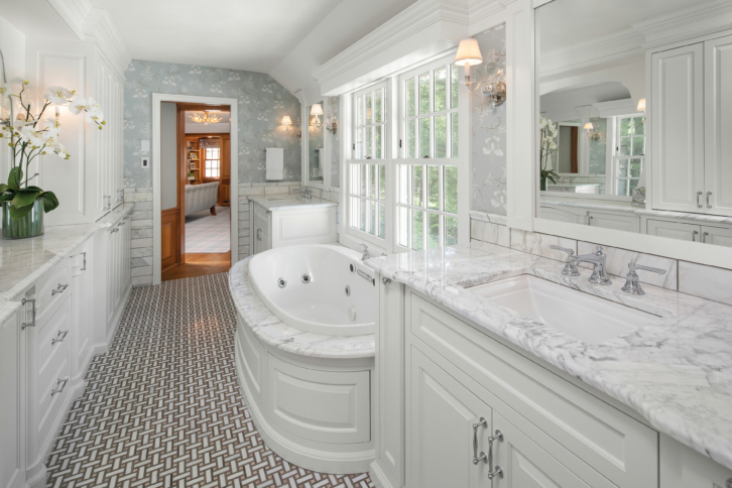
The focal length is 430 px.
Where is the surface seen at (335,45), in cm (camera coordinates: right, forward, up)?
(-24, 342, 157)

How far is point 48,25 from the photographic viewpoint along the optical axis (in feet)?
7.95

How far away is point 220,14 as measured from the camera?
317 cm

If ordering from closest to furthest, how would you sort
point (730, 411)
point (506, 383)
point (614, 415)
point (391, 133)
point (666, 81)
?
point (730, 411) → point (614, 415) → point (506, 383) → point (666, 81) → point (391, 133)

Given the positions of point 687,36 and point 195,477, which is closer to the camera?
point 687,36

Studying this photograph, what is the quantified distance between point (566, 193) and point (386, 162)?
163cm

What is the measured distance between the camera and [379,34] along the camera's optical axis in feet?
8.59

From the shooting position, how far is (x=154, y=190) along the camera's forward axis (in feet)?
15.0

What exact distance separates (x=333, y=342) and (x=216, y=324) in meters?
2.03

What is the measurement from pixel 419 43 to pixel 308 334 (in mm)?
1596

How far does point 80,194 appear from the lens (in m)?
2.74

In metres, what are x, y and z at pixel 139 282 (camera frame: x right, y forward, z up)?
(-2.45, 4.65, -0.42)

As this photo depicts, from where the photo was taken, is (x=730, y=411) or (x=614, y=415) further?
(x=614, y=415)

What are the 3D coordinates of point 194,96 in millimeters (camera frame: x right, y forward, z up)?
(-1857, 4648, 1596)

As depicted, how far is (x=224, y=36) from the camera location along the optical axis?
3664 mm

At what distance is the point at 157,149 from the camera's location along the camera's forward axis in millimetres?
4539

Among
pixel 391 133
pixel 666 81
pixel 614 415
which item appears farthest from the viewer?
pixel 391 133

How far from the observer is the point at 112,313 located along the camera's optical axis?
130 inches

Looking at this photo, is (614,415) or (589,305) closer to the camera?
(614,415)

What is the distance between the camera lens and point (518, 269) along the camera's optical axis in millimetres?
1587

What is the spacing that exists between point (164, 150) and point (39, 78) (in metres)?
2.59

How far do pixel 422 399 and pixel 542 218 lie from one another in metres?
0.92

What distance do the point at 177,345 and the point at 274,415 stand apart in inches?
58.7
